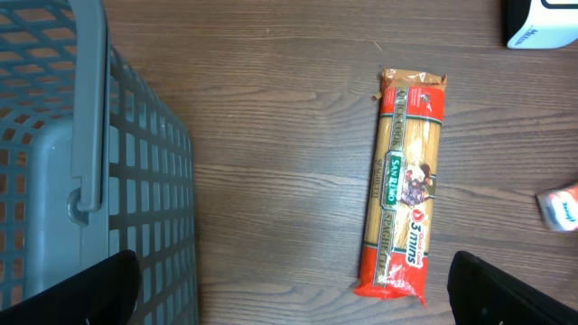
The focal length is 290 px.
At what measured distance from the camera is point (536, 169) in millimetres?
415

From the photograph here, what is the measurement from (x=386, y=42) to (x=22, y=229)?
1.954ft

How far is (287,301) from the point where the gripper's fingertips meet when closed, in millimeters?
356

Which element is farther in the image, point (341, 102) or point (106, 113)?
point (341, 102)

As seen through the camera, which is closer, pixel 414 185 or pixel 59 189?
pixel 414 185

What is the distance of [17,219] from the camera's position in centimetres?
40.1

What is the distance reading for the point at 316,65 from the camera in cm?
45.1

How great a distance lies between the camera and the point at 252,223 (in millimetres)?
428

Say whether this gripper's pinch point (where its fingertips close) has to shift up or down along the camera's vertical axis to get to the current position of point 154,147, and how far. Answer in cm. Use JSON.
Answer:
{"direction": "up", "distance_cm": 5.0}

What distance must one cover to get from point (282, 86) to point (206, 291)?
0.323m

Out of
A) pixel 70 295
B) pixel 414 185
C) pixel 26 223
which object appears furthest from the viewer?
pixel 26 223

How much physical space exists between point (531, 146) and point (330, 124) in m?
0.292

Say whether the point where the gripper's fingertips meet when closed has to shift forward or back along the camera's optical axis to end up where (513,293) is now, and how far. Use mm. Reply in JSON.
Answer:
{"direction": "back", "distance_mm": 30}

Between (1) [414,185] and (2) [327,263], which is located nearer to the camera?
(1) [414,185]

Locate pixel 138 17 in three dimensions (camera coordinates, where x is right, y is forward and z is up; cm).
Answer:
(-25.1, 47.9, 24.1)

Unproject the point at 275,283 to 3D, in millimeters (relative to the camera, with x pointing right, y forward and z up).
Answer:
(-21, 416, -170)

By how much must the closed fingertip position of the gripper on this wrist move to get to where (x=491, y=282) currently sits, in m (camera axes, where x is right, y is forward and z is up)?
(0.051, -0.023, 0.004)

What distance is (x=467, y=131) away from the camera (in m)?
0.427

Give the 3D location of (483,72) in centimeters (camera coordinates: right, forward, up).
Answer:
(28.9, 43.6, 13.7)

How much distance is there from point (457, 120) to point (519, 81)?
11.2cm

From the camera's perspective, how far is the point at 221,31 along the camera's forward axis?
1.532ft

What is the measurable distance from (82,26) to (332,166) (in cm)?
32.9

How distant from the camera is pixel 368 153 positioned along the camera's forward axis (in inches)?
16.95

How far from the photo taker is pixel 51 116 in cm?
41.8

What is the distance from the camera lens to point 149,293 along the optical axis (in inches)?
9.81

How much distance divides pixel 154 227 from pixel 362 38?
0.392 meters

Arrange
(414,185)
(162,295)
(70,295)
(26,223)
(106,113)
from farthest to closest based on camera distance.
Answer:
(26,223) → (414,185) → (162,295) → (106,113) → (70,295)
